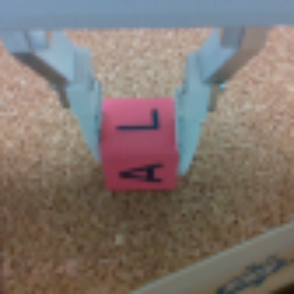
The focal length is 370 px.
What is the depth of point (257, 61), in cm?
24.2
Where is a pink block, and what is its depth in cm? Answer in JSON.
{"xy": [138, 152], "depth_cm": 16.7}
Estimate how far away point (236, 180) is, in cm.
19.0
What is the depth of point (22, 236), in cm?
17.6
